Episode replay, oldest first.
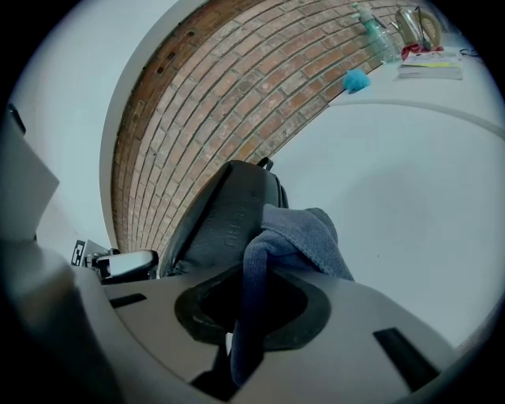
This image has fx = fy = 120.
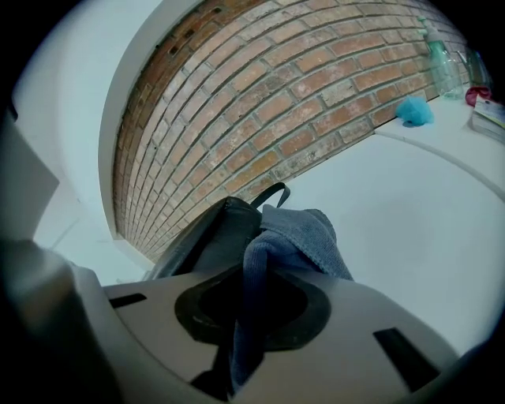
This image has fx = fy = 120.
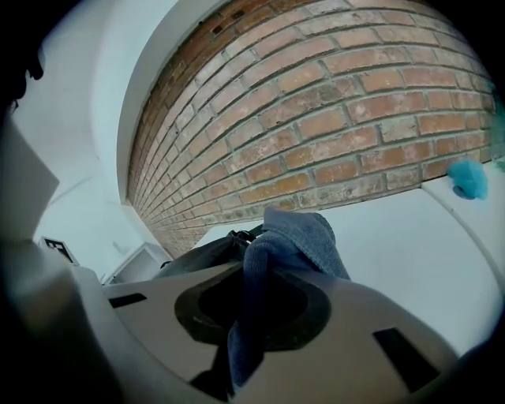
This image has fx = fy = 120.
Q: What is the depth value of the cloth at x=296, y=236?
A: 9.7 cm
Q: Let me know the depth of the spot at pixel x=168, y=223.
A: 90.5 cm
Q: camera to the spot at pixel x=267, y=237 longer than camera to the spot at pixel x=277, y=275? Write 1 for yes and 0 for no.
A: 1
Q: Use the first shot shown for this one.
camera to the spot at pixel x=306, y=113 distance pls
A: 39.0 cm
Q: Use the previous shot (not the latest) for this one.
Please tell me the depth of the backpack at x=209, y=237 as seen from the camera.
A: 14.1 cm
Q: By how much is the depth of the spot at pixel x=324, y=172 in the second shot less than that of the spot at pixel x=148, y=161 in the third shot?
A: 27.6 cm
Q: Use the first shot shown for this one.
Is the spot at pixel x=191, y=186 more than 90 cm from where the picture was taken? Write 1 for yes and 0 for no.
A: 0
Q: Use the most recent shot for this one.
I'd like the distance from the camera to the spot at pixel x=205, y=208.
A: 53.9 cm
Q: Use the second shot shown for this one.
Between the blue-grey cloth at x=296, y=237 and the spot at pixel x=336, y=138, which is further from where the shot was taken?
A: the spot at pixel x=336, y=138
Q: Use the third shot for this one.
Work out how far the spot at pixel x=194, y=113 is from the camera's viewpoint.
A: 32.0 cm
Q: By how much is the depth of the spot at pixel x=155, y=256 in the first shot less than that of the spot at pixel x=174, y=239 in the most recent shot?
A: 92.2 cm
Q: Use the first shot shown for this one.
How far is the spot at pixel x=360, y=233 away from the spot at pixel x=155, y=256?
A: 27.5 cm
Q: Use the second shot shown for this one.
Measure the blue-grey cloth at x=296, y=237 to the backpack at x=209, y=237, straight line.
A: 10.3 cm
